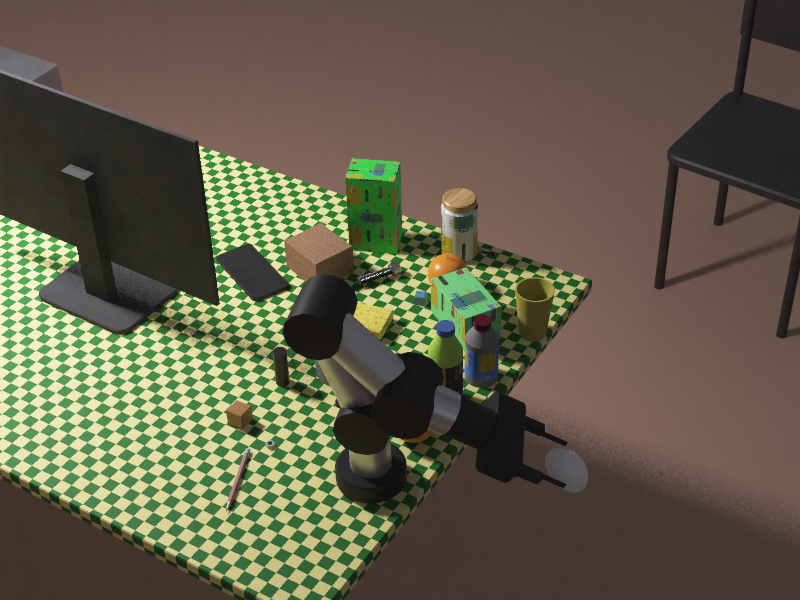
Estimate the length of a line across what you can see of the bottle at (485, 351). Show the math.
Real size ≈ 5.5 cm
Edges: (465, 351), (498, 351)
Size in the image = 498 − 465 = 33 px
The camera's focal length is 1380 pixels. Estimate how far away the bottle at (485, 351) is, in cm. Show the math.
Depth = focal length × real size / size in the image = 1380 × 5.5 / 33 = 230.0 cm
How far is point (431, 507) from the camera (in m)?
3.375
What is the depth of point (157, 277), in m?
2.456
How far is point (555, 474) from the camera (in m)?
2.051
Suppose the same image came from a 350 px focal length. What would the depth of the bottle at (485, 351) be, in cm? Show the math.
Depth = focal length × real size / size in the image = 350 × 5.5 / 33 = 58.3 cm
